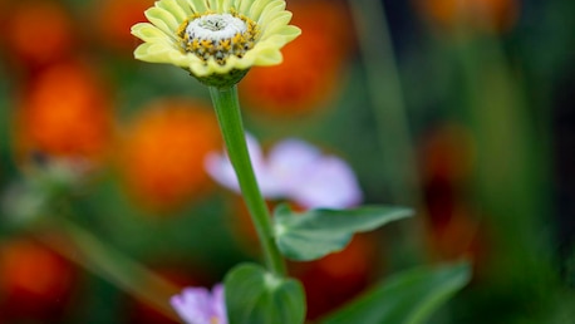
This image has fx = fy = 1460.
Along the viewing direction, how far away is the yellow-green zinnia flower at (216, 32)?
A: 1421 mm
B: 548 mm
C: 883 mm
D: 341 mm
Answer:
D
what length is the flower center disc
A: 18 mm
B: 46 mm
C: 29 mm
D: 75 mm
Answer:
A
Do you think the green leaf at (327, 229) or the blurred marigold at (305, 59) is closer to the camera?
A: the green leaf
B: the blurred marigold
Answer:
A
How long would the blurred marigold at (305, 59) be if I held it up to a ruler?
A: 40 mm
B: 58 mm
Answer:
B
